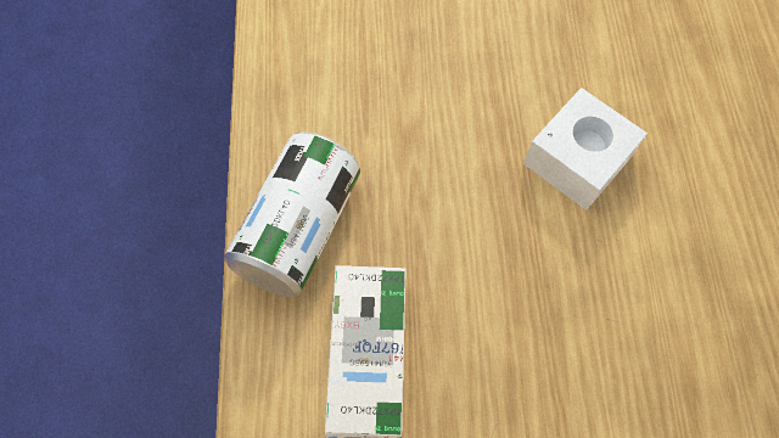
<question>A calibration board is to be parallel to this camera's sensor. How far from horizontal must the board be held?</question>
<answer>24 degrees</answer>
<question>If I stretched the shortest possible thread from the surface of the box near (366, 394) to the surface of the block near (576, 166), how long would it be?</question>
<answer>15 cm</answer>
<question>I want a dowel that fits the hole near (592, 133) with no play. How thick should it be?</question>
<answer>3 cm</answer>
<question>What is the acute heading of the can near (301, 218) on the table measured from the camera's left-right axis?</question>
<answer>67 degrees</answer>
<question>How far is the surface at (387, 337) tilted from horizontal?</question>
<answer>0 degrees</answer>
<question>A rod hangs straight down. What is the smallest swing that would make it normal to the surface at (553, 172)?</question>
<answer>90 degrees</answer>
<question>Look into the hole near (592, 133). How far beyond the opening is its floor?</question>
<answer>2 cm</answer>
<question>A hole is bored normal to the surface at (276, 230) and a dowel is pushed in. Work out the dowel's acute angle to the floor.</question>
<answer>85 degrees</answer>
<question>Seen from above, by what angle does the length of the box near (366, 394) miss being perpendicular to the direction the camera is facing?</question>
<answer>88 degrees</answer>
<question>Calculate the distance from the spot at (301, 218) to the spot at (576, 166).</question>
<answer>23 cm</answer>
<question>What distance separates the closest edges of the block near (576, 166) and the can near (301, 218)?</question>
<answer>15 cm</answer>
